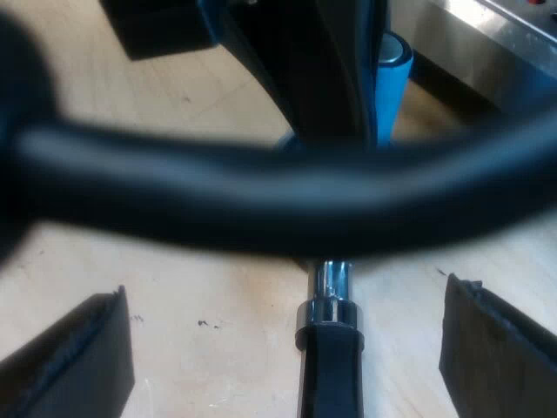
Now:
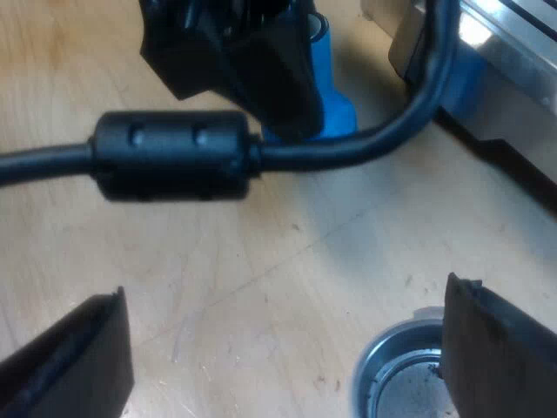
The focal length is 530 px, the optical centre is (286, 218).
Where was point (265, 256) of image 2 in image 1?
[161, 129]
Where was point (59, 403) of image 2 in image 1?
on the gripper
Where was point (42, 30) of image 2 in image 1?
out of view
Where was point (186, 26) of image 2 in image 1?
moved
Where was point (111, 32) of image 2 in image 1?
out of view
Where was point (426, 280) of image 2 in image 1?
hidden
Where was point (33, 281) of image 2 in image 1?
out of view
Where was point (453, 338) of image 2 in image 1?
on the gripper
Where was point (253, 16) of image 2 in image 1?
moved
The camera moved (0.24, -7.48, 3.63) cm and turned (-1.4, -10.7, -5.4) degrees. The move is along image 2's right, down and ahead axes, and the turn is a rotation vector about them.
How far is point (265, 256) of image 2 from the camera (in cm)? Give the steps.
Match in image 1: (161, 129)
Lens distortion: small
Without the rotation = (161, 129) rotated by (1.4, 10.7, 5.4) degrees = (271, 111)
Disparity in y = 111 − 256 = -145 px
Pixels from centre = 111 − 218 = -107 px
Depth = (focal length × move down − pixels from centre × move ahead) ÷ disparity = (530 × (-7.48) − (-107) × 3.63) ÷ (-145) = (-3964.4 − (-388.41)) ÷ (-145) = -3575.99 ÷ (-145) = 24.7 cm
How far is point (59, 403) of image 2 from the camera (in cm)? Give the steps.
Match in image 1: it moves with the camera, so can't triangulate
Estimated depth ≈ 7.4 cm
